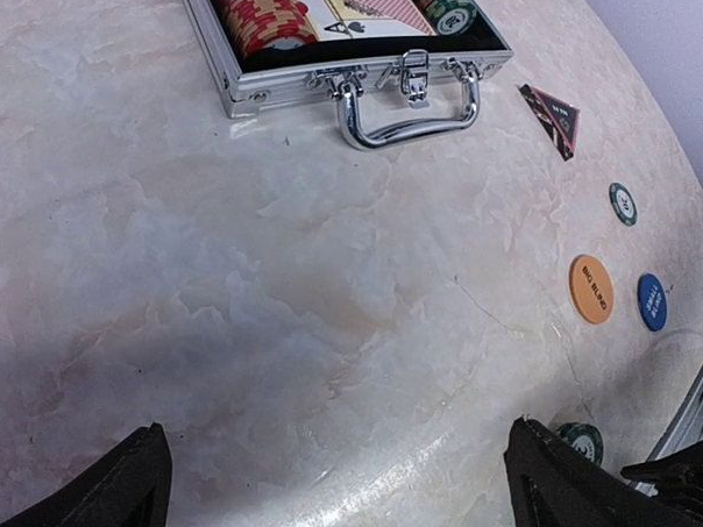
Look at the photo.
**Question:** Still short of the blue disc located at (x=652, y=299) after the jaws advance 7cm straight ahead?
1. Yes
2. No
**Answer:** 1. Yes

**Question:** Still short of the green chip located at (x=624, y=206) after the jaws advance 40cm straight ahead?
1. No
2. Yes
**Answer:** 1. No

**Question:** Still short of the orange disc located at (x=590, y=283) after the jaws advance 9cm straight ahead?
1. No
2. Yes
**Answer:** 2. Yes

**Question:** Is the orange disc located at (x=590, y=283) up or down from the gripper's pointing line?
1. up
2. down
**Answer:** 2. down

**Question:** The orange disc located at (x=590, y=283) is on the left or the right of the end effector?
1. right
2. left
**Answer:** 1. right

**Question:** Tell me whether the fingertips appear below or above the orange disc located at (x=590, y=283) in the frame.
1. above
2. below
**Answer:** 2. below

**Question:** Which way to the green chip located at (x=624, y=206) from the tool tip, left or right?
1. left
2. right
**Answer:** 2. right

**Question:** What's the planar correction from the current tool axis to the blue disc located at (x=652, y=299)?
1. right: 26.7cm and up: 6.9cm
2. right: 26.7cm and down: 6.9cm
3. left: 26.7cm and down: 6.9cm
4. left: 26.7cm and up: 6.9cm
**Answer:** 2. right: 26.7cm and down: 6.9cm

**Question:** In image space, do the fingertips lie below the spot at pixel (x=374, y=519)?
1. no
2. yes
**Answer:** 1. no

